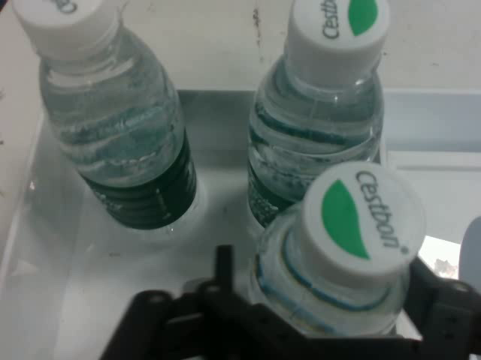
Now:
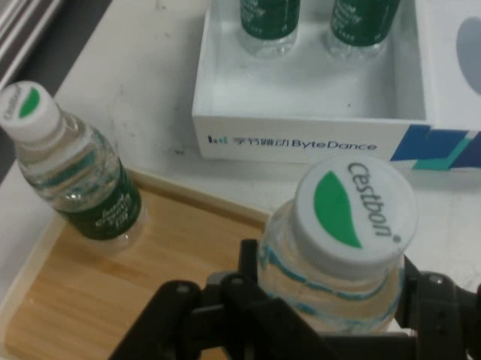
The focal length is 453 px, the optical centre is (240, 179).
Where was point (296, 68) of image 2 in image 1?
[200, 256]
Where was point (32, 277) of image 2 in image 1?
out of view
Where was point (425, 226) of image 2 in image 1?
out of view
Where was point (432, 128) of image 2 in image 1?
out of view
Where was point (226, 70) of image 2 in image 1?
[88, 261]
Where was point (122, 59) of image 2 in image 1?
out of view
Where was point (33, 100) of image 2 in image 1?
out of view
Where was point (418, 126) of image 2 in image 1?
out of view
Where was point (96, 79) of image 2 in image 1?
out of view
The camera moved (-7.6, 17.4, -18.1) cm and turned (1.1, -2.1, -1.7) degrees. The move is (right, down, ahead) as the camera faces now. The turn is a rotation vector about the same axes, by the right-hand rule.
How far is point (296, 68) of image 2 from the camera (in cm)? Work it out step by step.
In image 1: (200, 256)
Lens distortion: small
With the camera's turn undone = (200, 256) rotated by (-1.1, 2.1, 1.7) degrees = (214, 264)
Disparity in y = 264 − 68 = 196 px
Pixels from centre = 264 − 179 = 85 px
Depth = (focal length × move down − pixels from centre × move ahead) ÷ disparity = (453 × 17.4 − 85 × (-18.1)) ÷ 196 = (7882.2 − (-1538.5)) ÷ 196 = 9420.7 ÷ 196 = 48.1 cm
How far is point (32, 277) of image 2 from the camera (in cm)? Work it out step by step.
In image 1: out of view, so can't triangulate
Depth ≈ 39.9 cm
